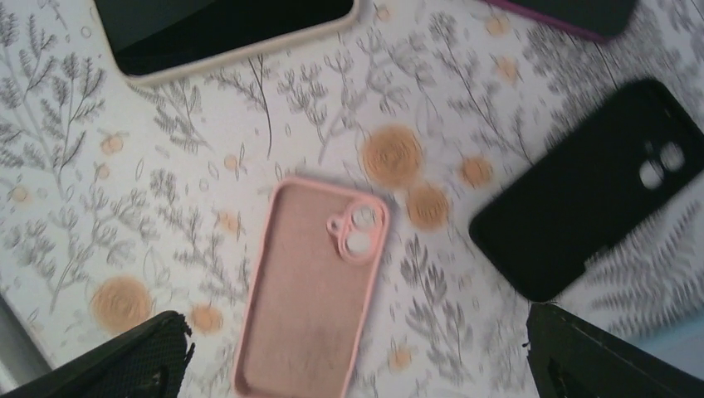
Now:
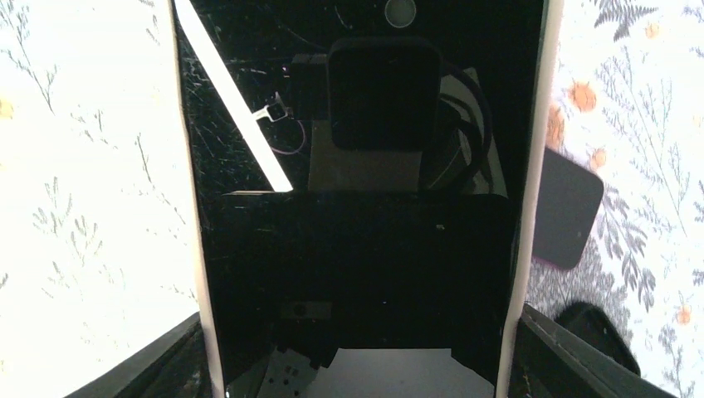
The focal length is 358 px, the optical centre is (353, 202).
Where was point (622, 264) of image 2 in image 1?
[693, 37]
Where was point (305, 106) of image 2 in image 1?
out of view
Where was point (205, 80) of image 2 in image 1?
out of view
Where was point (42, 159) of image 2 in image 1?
out of view
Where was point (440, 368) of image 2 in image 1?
out of view
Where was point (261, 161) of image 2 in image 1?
out of view
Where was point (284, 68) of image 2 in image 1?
out of view
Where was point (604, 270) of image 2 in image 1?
[667, 46]
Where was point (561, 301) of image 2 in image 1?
[610, 82]
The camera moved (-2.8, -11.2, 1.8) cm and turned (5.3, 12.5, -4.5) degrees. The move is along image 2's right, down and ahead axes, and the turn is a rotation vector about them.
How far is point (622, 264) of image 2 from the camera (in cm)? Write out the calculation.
Match in image 1: (693, 37)
Lens distortion: small
With the camera's turn undone = (693, 37) rotated by (-5.3, -12.5, 4.5) degrees = (569, 117)
Shift in y = 117 − 264 = -147 px
Pixels from centre = 117 − 202 = -85 px
Depth = (focal length × move down − pixels from centre × move ahead) ÷ shift = (358 × (-11.2) − (-85) × 1.8) ÷ (-147) = (-4009.6 − (-153)) ÷ (-147) = -3856.6 ÷ (-147) = 26.2 cm
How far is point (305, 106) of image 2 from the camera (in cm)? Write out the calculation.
Match in image 1: out of view, so can't triangulate
Depth by eye ≈ 6.9 cm
